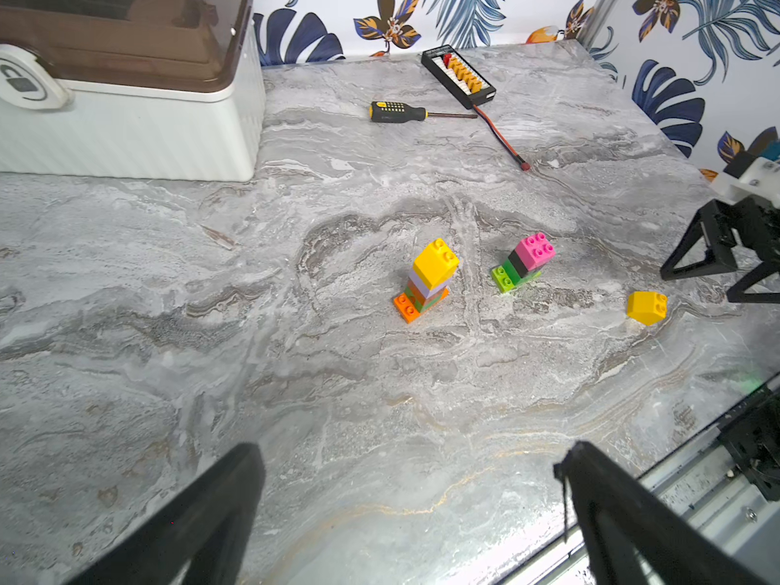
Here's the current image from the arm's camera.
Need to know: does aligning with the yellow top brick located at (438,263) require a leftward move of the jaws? No.
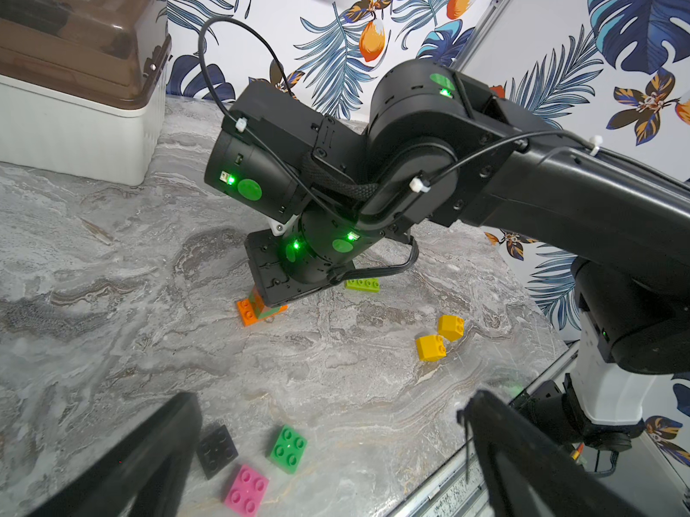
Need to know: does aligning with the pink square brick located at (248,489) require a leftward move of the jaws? Yes.
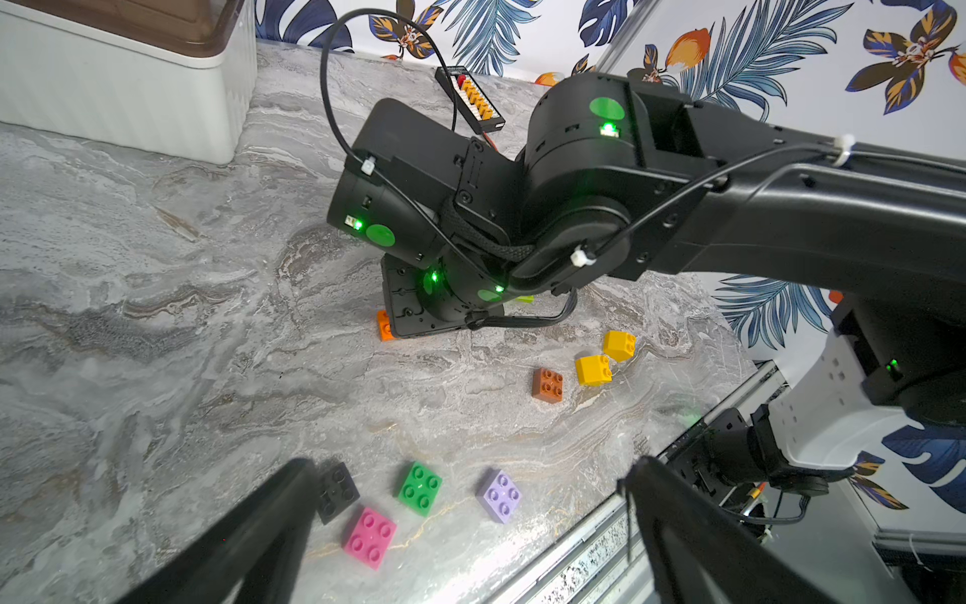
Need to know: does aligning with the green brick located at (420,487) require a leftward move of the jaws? Yes.
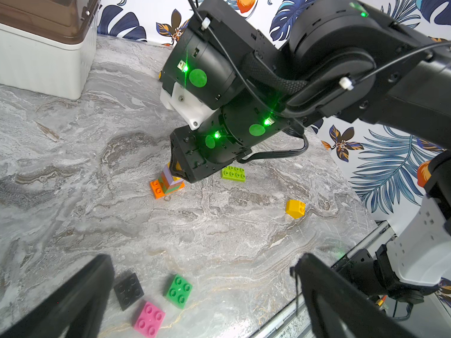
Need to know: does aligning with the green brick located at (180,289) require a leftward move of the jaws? Yes.
